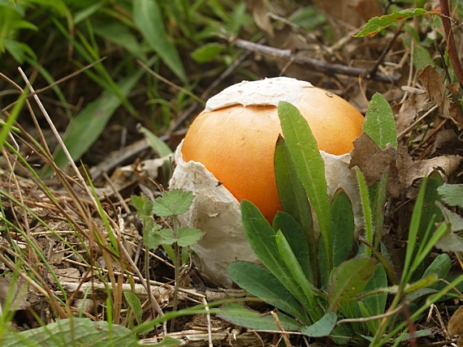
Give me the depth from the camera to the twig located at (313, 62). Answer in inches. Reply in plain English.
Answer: Looks like 17.2 inches.
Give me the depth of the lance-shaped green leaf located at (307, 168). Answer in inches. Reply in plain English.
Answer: Looks like 11.9 inches.
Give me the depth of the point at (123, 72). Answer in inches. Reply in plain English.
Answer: Looks like 22.3 inches.
